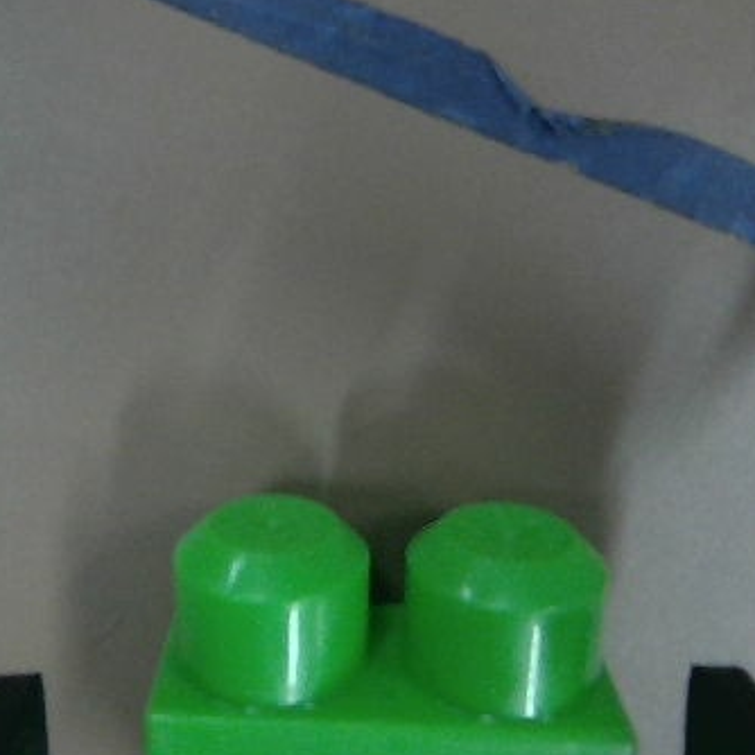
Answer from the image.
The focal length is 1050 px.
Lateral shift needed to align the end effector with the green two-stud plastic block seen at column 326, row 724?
6 millimeters to the left
